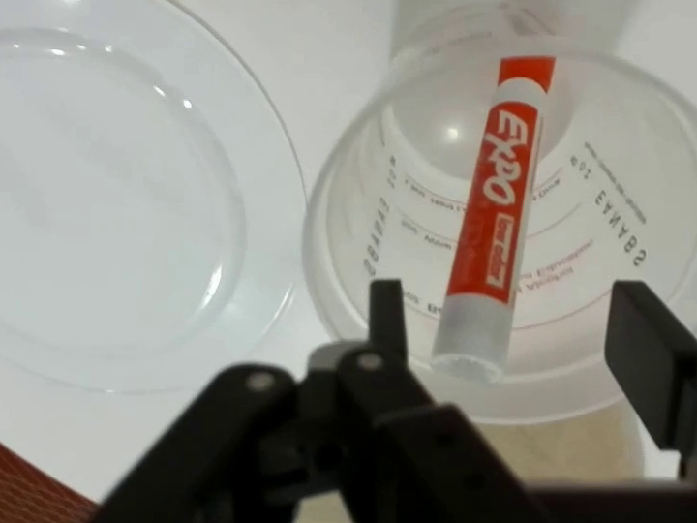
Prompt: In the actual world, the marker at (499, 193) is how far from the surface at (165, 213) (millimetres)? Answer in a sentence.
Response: As the crow flies, the marker at (499, 193) to the surface at (165, 213) is 148mm.

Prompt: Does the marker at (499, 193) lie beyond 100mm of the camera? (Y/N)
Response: Y

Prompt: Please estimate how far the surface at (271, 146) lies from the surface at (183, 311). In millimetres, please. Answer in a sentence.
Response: Measured point to point, the surface at (271, 146) and the surface at (183, 311) are 85mm apart.

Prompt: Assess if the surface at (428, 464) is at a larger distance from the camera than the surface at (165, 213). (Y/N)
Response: N

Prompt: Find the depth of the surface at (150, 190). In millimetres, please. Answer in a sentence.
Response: Along the camera's viewing axis, the surface at (150, 190) is 278mm out.

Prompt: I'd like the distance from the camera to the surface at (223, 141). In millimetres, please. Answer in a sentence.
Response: The surface at (223, 141) appears at a camera distance of 265mm.

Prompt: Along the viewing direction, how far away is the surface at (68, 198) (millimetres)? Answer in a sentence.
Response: The surface at (68, 198) appears at a camera distance of 285mm.

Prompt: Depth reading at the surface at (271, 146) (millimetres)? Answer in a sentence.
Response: The surface at (271, 146) is at a depth of 264mm.

